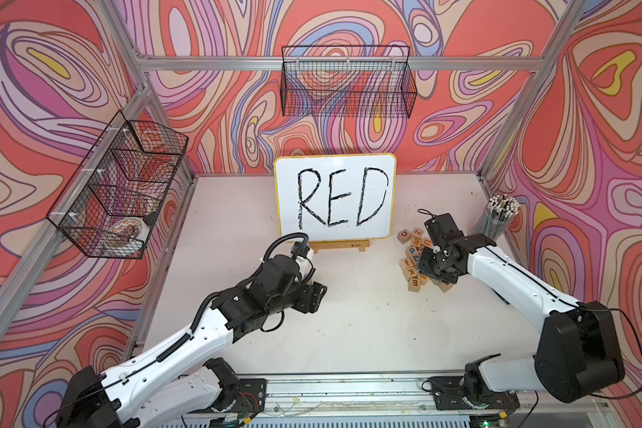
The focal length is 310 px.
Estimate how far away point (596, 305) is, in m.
0.447
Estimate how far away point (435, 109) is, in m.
1.057
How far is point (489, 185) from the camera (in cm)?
124.3
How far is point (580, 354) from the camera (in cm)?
42.2
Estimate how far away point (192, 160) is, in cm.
121.2
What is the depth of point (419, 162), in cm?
123.0
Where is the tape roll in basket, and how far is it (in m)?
(137, 228), 0.737 m
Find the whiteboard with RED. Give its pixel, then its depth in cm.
(320, 198), 91.4 cm
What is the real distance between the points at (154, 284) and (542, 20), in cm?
136.6
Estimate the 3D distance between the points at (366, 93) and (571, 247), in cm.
73.5
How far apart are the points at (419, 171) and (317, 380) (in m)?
0.849
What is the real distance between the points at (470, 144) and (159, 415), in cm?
120.5
